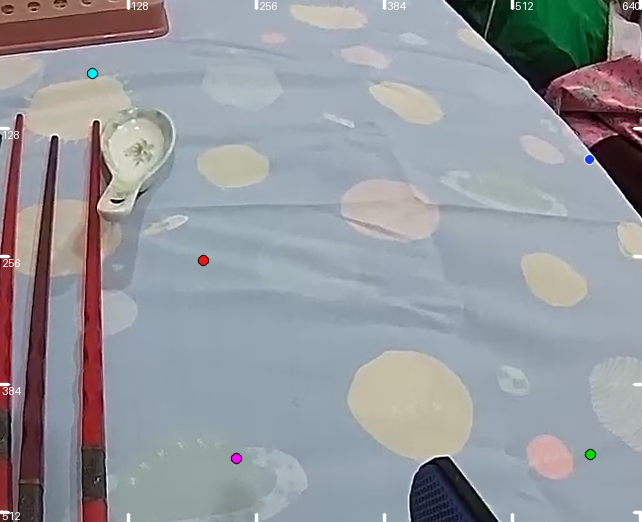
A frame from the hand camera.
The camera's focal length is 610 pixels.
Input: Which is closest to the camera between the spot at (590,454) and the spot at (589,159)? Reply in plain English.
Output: The spot at (590,454) is closer.
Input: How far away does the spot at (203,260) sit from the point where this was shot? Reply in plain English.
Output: Roughly 254 millimeters.
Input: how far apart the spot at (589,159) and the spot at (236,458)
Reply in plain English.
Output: About 312 millimeters, straight-line.
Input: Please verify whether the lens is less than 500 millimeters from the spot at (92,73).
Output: Yes
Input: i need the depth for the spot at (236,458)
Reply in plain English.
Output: Maybe 191 millimeters.
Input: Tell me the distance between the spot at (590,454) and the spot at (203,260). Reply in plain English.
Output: About 177 millimeters, straight-line.
